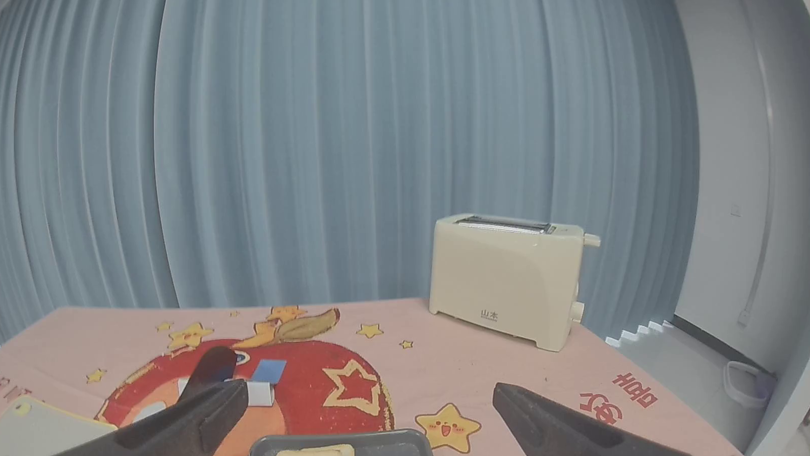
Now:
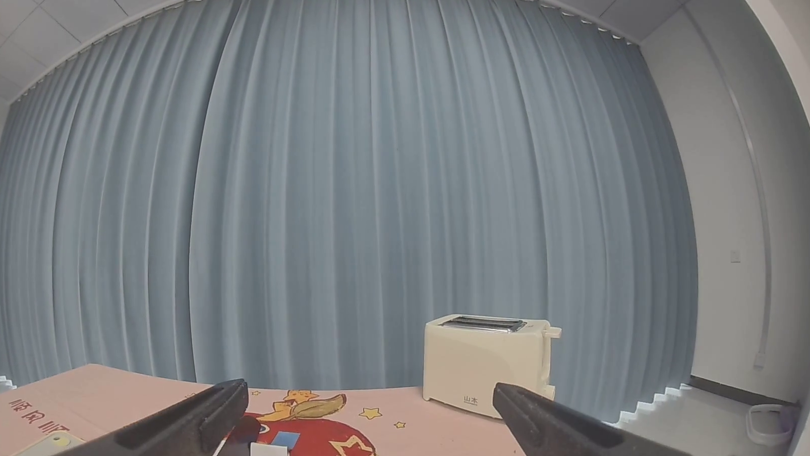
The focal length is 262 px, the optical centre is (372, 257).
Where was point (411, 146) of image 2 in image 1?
[409, 30]
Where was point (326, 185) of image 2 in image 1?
[308, 72]
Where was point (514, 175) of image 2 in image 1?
[526, 74]
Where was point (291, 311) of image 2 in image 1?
[273, 219]
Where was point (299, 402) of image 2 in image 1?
[285, 321]
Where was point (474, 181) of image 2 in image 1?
[482, 74]
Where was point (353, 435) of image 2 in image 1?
[352, 359]
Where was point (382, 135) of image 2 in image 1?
[375, 15]
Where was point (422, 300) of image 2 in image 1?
[418, 202]
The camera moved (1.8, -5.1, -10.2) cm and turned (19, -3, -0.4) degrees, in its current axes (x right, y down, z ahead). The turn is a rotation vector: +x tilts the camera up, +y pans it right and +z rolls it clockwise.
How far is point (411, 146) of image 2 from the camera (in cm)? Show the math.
In image 1: (409, 30)
Lens distortion: too large to triangulate
Depth by eye ≈ 109.0 cm
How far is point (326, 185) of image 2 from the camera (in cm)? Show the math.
In image 1: (308, 72)
Lens distortion: too large to triangulate
Depth by eye ≈ 106.2 cm
